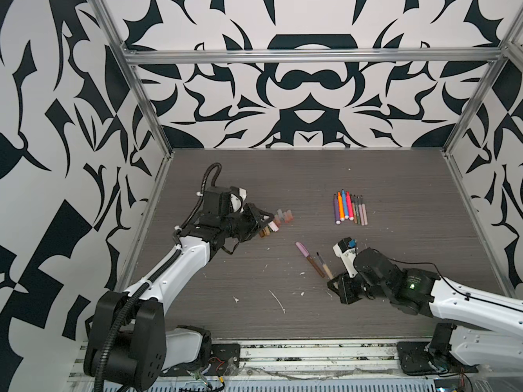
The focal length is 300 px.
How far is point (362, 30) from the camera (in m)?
0.909
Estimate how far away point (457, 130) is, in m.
1.176
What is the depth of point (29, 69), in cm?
64.2
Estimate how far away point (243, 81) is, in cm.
103.9
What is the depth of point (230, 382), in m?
0.722
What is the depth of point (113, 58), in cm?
92.6
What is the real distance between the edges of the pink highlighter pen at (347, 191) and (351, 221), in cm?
11.7
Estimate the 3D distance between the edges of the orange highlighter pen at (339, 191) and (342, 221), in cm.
11.3
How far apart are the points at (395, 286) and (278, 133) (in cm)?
79.1
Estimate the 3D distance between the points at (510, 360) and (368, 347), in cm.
34.1
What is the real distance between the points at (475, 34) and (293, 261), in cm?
90.0
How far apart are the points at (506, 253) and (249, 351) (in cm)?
83.9
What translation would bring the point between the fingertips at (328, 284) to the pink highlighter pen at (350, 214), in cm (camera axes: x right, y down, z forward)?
10.0, -15.8, 23.1
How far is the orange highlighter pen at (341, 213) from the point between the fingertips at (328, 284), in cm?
29.3
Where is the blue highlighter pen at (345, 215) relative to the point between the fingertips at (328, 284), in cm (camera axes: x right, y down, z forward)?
8.4, -15.6, 23.3
